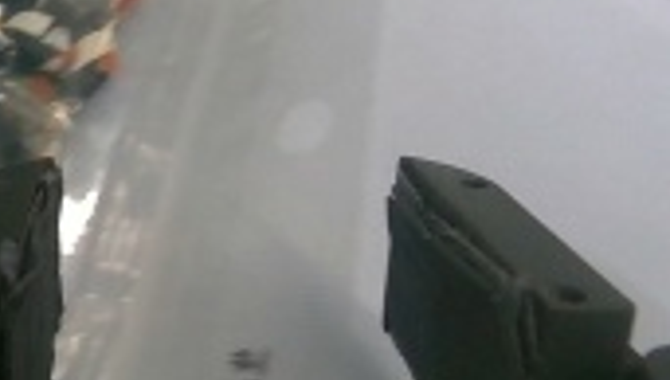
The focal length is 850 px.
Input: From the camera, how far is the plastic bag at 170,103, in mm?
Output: 146mm.
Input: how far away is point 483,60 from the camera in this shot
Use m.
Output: 0.155m.
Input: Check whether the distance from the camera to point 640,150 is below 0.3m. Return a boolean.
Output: True
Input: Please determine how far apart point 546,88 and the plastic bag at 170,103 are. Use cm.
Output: 6.4cm.
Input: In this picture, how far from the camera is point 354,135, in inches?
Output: 5.7in.
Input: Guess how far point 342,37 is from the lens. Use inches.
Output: 6.1in.
